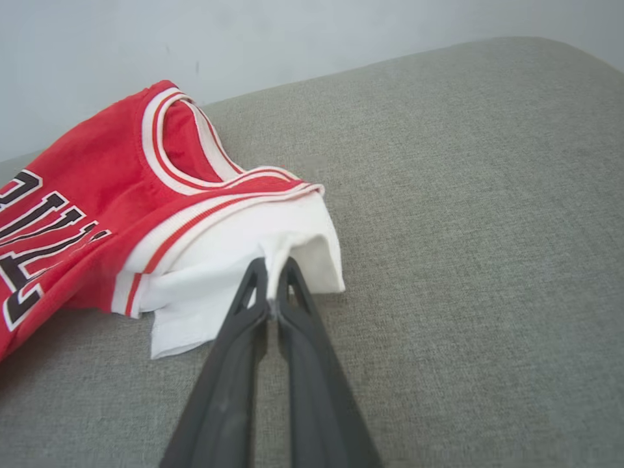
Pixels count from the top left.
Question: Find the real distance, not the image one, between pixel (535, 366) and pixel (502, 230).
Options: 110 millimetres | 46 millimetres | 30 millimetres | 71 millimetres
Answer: 71 millimetres

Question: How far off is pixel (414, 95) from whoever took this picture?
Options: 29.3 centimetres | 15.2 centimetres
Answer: 29.3 centimetres

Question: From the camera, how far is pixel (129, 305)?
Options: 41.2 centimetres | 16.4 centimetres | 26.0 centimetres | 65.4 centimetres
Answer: 16.4 centimetres

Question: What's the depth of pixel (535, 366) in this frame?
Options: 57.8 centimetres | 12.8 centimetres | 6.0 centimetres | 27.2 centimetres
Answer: 12.8 centimetres

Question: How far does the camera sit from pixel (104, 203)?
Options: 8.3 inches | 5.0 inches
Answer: 8.3 inches

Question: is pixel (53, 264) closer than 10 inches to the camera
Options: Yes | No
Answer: Yes

